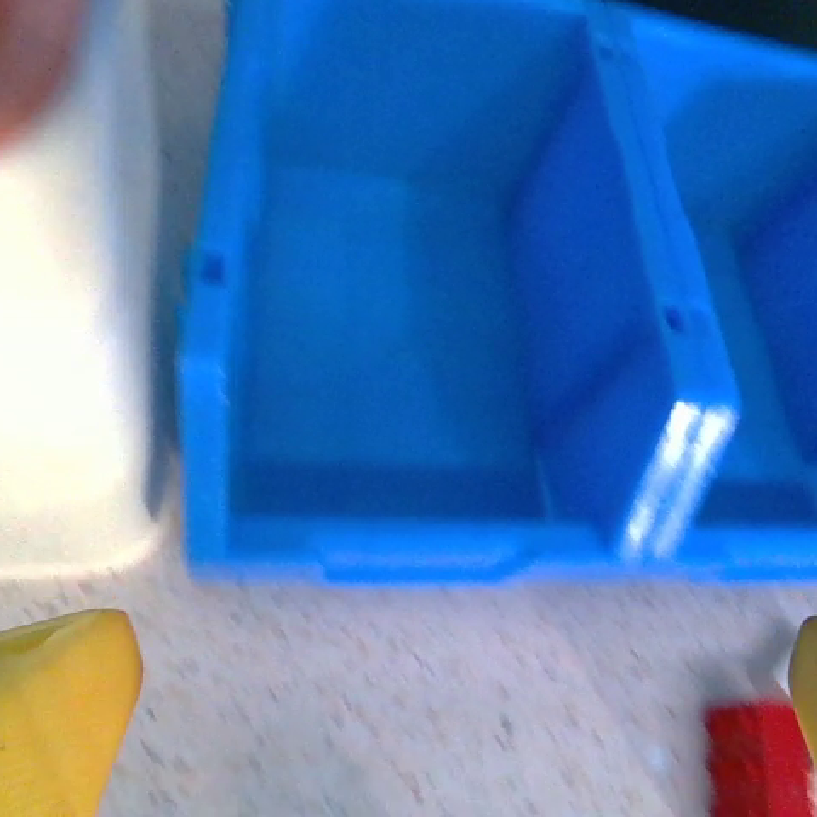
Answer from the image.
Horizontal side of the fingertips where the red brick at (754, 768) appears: right
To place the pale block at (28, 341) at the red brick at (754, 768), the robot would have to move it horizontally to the right in the image.
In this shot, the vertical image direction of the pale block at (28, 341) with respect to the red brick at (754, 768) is up.
